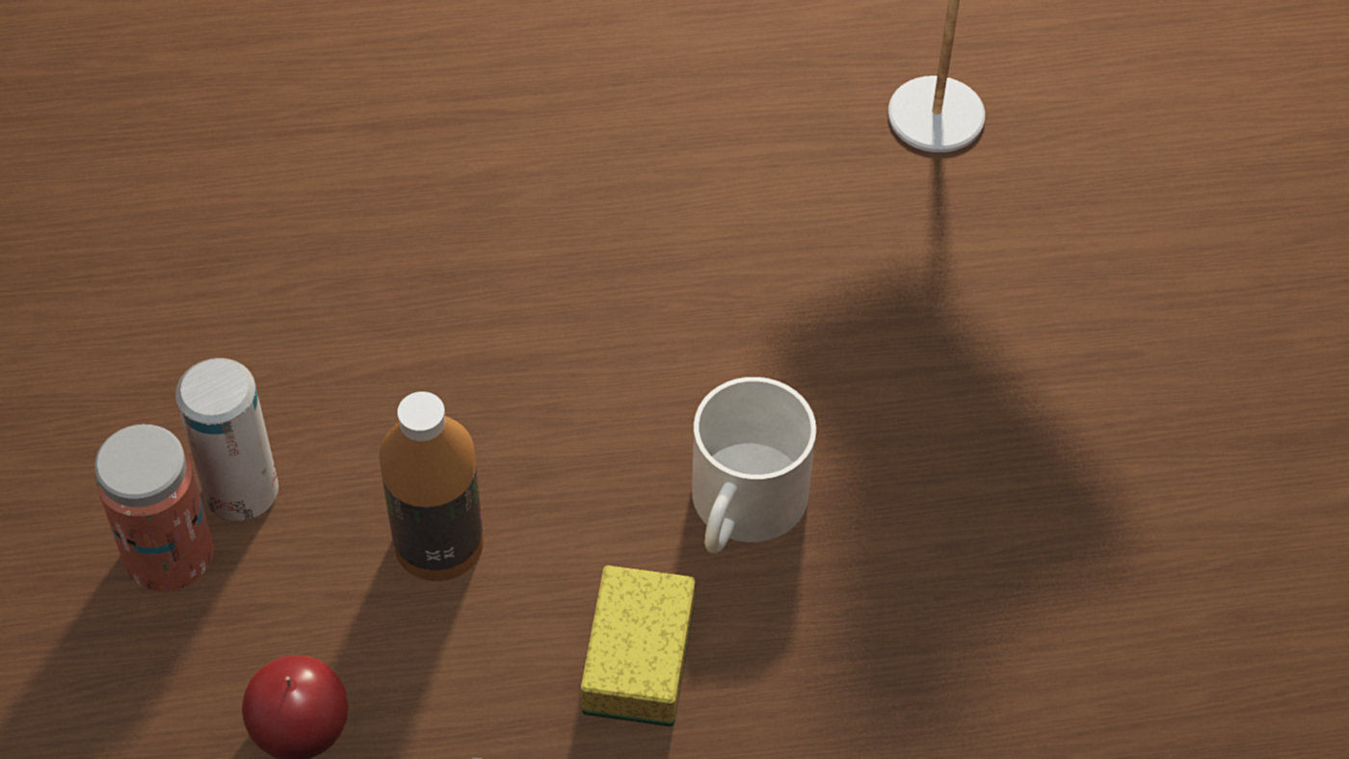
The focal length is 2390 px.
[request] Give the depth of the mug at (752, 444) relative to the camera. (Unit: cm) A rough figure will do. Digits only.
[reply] 174
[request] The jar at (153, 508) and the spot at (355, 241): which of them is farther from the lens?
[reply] spot at (355, 241)
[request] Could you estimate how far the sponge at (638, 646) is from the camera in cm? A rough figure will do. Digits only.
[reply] 161
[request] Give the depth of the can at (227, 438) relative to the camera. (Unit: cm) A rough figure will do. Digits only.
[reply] 161
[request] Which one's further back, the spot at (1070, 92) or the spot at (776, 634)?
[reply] spot at (1070, 92)
